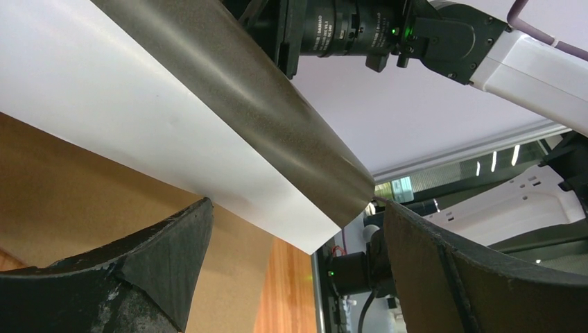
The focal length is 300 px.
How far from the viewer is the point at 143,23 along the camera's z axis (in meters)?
0.098

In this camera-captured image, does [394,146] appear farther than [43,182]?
Yes

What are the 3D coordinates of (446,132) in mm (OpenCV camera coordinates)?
(350, -87, 711)

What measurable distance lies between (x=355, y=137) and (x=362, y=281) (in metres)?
0.347

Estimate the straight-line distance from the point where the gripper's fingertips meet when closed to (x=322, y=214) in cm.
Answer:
3.5

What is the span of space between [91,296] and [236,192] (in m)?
0.093

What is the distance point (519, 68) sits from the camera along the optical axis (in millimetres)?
269

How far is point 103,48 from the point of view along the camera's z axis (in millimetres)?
95

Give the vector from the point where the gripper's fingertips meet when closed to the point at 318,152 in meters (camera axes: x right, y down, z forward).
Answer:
(0.012, -0.026, 0.010)

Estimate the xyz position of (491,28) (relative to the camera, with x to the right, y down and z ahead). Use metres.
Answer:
(0.164, -0.120, 0.254)

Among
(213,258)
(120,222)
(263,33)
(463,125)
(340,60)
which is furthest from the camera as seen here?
(463,125)

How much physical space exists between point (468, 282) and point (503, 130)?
79.4cm

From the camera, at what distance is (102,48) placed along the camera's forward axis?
9.5 cm

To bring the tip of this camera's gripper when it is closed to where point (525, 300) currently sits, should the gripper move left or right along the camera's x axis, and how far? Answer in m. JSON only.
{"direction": "right", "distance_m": 0.044}

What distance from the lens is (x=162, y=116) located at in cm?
11.4

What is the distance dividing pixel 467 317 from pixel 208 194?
0.118 meters

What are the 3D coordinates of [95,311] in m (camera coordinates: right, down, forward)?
(-0.043, 0.030, 0.062)

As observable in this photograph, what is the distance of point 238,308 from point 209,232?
156 mm

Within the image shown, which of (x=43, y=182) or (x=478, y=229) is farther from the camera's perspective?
(x=478, y=229)

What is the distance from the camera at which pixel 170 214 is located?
0.746ft

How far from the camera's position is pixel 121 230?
18.7 centimetres

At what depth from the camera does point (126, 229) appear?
0.190 meters

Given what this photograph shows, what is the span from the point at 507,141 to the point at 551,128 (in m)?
0.087

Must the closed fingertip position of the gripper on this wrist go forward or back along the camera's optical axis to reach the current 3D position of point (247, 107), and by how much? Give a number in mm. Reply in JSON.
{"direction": "back", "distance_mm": 21}

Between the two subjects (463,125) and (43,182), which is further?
(463,125)

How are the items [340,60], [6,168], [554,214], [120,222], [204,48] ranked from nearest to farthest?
[204,48]
[6,168]
[120,222]
[554,214]
[340,60]

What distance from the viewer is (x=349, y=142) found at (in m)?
0.713
